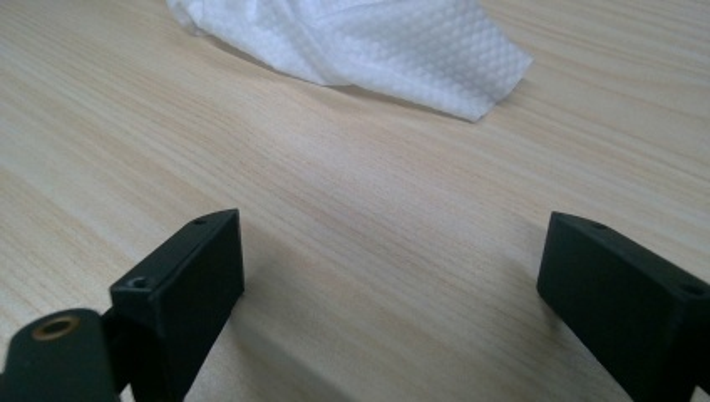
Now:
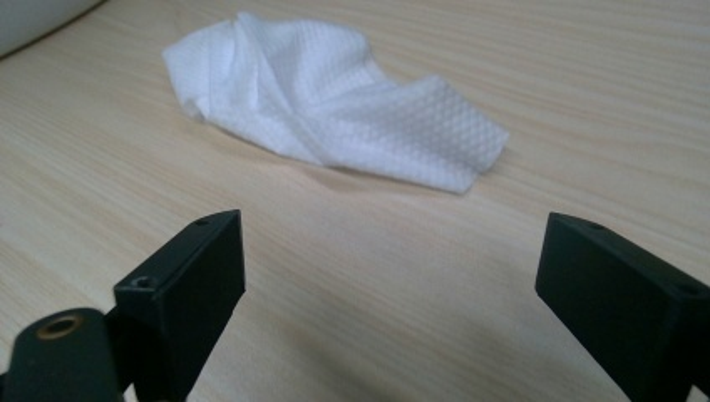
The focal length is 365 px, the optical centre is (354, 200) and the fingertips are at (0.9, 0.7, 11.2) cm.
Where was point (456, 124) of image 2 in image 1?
[475, 42]
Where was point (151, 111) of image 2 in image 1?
[138, 20]
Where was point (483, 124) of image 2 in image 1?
[504, 46]
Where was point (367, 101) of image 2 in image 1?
[378, 12]
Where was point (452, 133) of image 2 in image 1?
[471, 51]
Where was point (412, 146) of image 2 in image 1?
[425, 68]
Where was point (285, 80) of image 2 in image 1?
out of view
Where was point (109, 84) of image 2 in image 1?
out of view
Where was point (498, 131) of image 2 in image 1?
[520, 55]
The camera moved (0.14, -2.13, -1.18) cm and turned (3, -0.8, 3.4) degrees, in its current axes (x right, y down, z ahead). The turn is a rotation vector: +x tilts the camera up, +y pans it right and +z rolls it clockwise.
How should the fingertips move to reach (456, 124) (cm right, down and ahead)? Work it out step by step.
In image 1: (475, 42)
Lens distortion: small
With the camera's turn undone = (475, 42) rotated by (-3, 0.8, -3.4) degrees = (469, 57)
Parallax in y = 57 - 124 = -67 px
Pixels from centre = 57 - 200 = -143 px
Depth = (focal length * move down - pixels from centre * move ahead) / parallax = (365 * (-2.13) - (-143) * (-1.18)) / (-67) = (-777.45 - 168.74) / (-67) = -946.19 / (-67) = 14.1 cm
Right of the camera = (x - centre x) * depth / focal length = (456 - 354) * 14.1 / 365 = 3.9 cm
Down from the camera = (y - centre y) * depth / focal length = (124 - 200) * 14.1 / 365 = -2.9 cm
From the fingertips = (right, down, depth) - fingertips = (3.9, -2.9, 14.1) - (0.9, 0.7, 11.2) = (3.0, -3.6, 2.9) cm
Would closing now pinch that exact spot? no
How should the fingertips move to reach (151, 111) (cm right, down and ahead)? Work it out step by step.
In image 1: (138, 20)
Lens distortion: small
With the camera's turn undone = (138, 20) rotated by (-3, 0.8, -3.4) degrees = (140, 57)
Parallax in y = 57 - 111 = -54 px
Pixels from centre = 57 - 200 = -143 px
Depth = (focal length * move down - pixels from centre * move ahead) / parallax = (365 * (-2.13) - (-143) * (-1.18)) / (-54) = (-777.45 - 168.74) / (-54) = -946.19 / (-54) = 17.5 cm
Right of the camera = (x - centre x) * depth / focal length = (151 - 354) * 17.5 / 365 = -9.7 cm
Down from the camera = (y - centre y) * depth / focal length = (111 - 200) * 17.5 / 365 = -4.3 cm
From the fingertips = (right, down, depth) - fingertips = (-9.7, -4.3, 17.5) - (0.9, 0.7, 11.2) = (-10.6, -5.0, 6.3) cm
Would closing now pinch that exact spot? no
